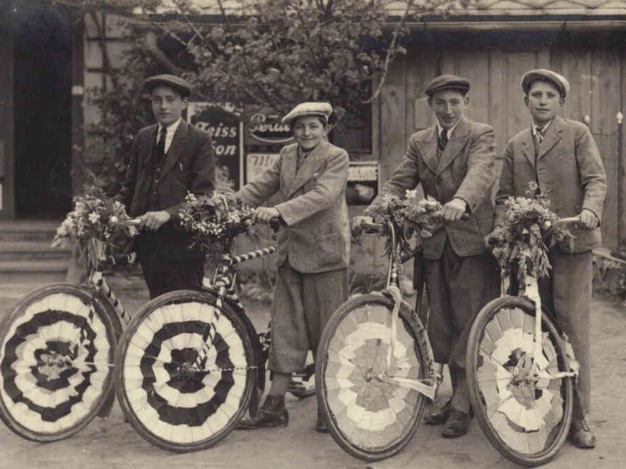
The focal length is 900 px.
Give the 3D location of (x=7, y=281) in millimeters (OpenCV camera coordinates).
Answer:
(-3394, 525, 10015)

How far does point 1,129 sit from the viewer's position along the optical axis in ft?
37.6

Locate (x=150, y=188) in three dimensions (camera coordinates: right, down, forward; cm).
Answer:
(-95, -27, 522)

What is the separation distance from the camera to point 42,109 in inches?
535

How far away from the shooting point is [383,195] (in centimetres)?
474

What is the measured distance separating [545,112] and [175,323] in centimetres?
229

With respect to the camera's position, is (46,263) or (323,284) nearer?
(323,284)

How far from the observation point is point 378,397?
15.0 feet

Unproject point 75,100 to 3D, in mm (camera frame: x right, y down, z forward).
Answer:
(-2841, -1599, 10744)

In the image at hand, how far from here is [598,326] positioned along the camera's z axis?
7.91 m

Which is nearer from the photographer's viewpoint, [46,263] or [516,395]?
[516,395]

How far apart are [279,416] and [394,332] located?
3.31 ft

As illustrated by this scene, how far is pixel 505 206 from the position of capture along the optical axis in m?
4.97

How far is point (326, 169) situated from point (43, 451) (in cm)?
214

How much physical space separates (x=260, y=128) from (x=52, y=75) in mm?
5139

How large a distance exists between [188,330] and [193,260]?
1.94ft

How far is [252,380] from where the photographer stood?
16.3 feet

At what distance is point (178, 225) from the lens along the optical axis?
5064 millimetres

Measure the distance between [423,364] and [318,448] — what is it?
0.72 m

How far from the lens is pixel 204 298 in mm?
4796

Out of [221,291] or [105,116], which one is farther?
[105,116]
